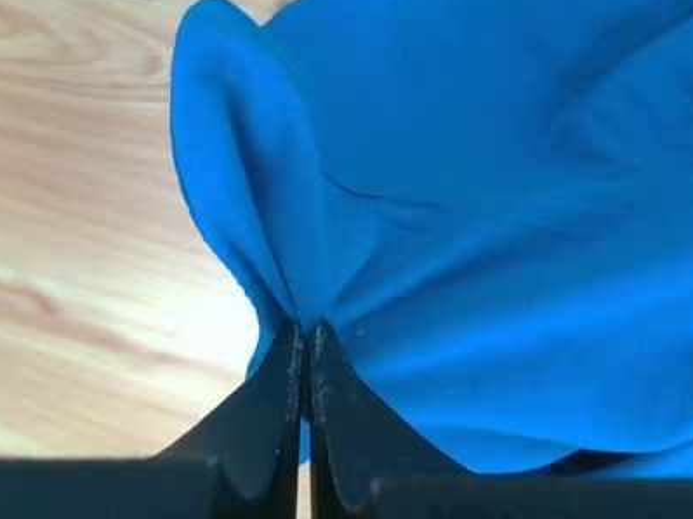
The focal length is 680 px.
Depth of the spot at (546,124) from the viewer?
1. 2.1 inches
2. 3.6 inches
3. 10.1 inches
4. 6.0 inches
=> 3
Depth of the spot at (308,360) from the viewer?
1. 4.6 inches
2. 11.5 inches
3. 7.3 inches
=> 1
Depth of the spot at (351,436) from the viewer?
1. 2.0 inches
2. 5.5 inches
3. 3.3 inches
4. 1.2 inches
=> 3
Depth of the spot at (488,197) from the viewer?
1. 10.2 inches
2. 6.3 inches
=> 1
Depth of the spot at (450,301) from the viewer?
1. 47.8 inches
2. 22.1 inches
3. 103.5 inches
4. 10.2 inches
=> 4
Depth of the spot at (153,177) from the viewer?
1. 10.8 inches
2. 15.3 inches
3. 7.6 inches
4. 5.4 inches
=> 1
